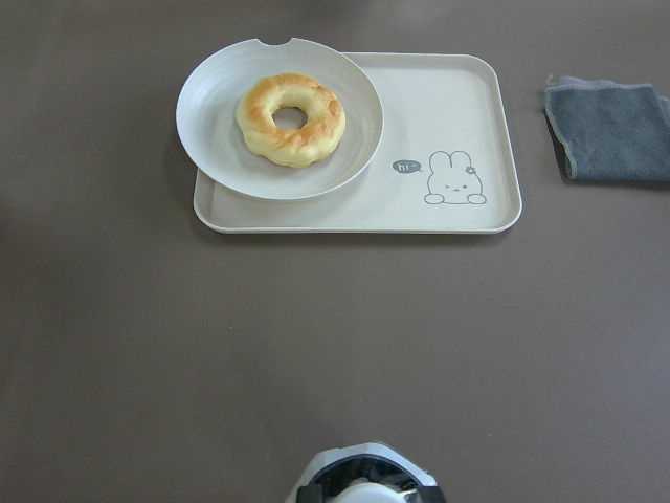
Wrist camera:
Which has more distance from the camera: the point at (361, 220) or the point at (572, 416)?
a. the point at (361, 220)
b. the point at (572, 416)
a.
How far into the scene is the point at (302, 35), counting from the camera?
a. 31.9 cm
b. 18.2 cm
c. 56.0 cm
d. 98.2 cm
c.
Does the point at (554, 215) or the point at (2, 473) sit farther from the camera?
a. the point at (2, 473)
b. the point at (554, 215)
b.
